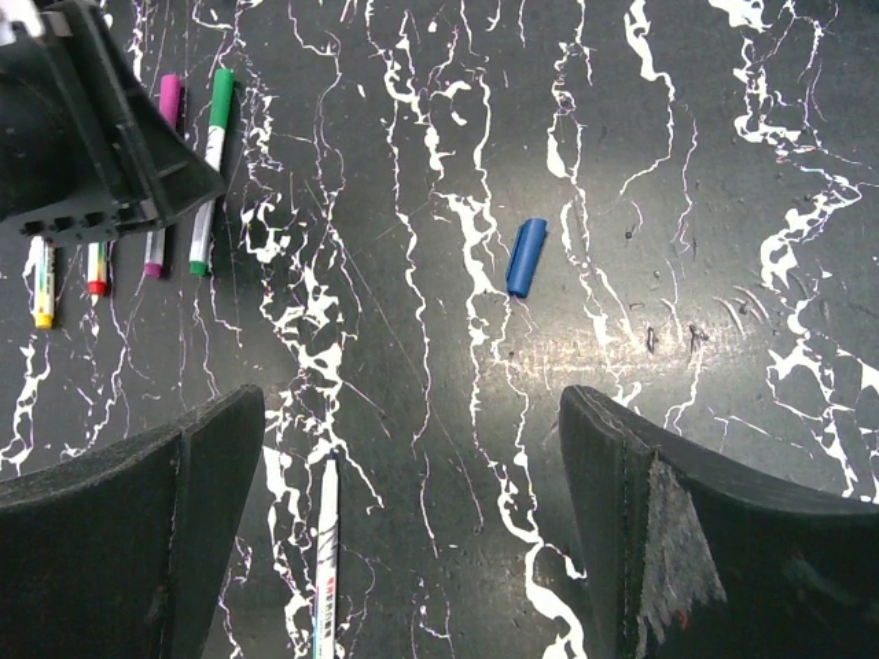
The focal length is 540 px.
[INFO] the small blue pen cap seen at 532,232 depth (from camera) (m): 0.288
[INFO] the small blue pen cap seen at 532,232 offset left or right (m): 0.059 to the right
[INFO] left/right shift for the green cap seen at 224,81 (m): 0.131 to the left
